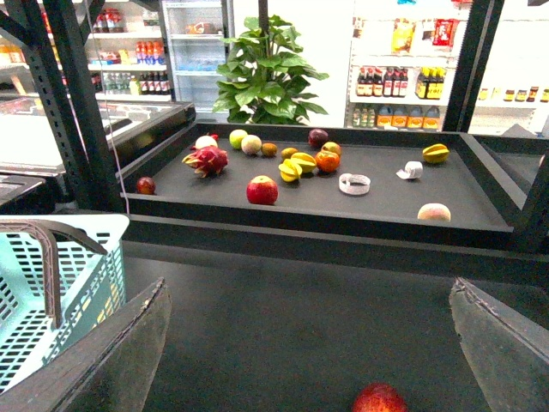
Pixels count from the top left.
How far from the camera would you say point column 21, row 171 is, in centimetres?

95.6 cm

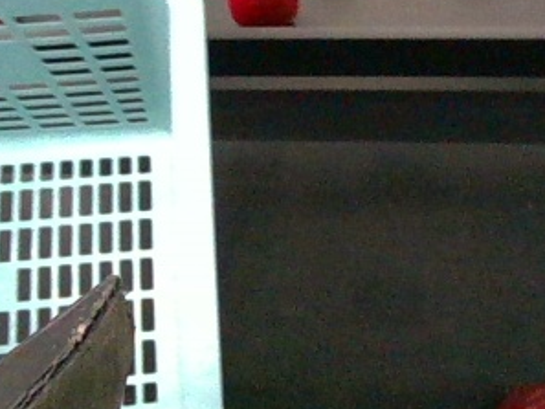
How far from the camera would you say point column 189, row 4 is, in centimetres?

36.9 cm

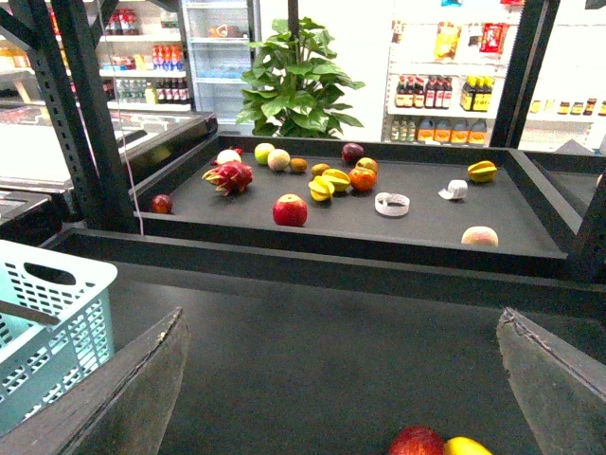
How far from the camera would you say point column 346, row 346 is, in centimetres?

68.3 cm

